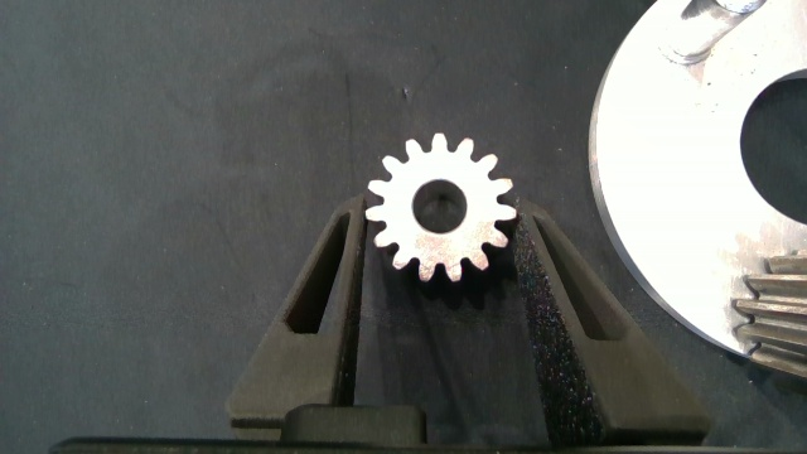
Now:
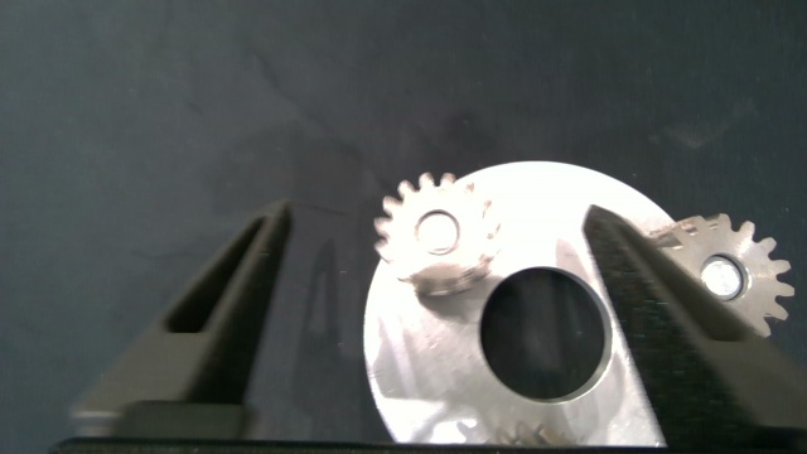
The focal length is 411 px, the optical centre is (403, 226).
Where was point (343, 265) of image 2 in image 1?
[562, 57]
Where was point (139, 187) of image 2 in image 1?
out of view
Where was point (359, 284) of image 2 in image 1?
[581, 80]
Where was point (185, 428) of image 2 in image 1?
on the gripper
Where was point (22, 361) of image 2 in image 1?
[178, 141]
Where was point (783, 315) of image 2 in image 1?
out of view
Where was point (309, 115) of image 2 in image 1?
out of view
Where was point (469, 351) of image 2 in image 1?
[726, 159]
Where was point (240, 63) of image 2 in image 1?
out of view
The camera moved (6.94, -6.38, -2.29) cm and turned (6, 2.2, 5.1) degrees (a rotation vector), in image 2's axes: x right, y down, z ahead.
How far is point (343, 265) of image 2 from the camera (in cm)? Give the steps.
Match in image 1: (562, 57)
Lens distortion: small
Without the rotation = (562, 57) rotated by (-6, -2.2, -5.1) degrees = (526, 95)
Shift in x = 526 − 343 = 183 px
Pixels from centre = 526 − 403 = 123 px
Depth = (focal length × move right − pixels from centre × move ahead) / shift = (411 × 6.94 − 123 × (-2.29)) / 183 = (2852.34 − (-281.67)) / 183 = 3134.01 / 183 = 17.1 cm
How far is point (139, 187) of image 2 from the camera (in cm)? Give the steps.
Match in image 1: out of view, so can't triangulate
Estimated depth ≈ 18.1 cm
